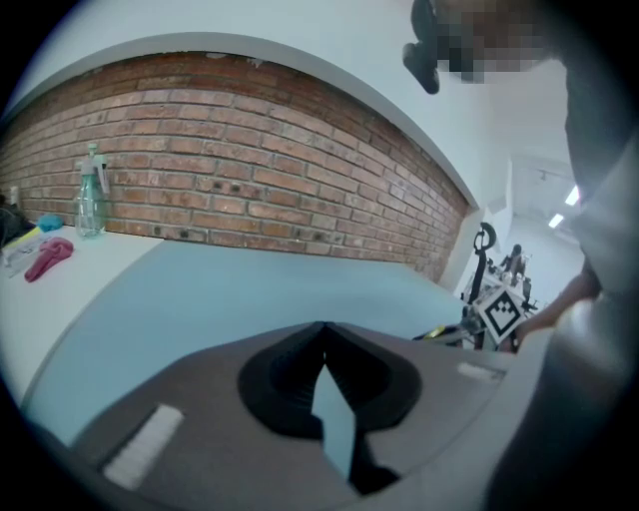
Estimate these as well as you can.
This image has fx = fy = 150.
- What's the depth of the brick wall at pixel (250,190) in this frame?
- 45.1 centimetres.
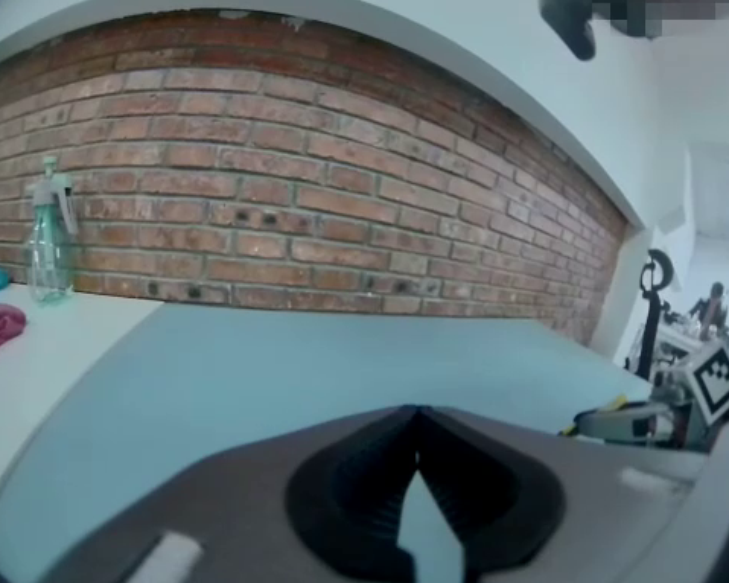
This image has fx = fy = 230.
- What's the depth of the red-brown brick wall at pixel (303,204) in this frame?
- 49.0 centimetres.
